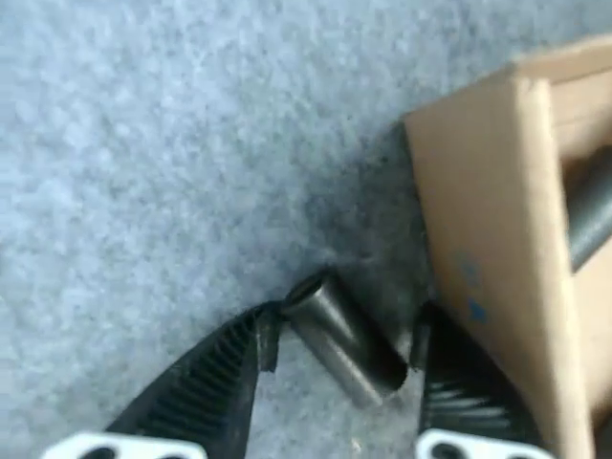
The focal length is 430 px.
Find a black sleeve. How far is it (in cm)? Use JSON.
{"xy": [349, 345], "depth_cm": 10.3}
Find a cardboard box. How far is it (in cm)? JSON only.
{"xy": [483, 211], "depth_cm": 8.1}
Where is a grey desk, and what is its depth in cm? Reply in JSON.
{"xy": [144, 143], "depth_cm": 10.7}
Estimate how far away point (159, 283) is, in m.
0.112
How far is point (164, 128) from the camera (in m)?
0.107
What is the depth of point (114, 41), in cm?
10.3
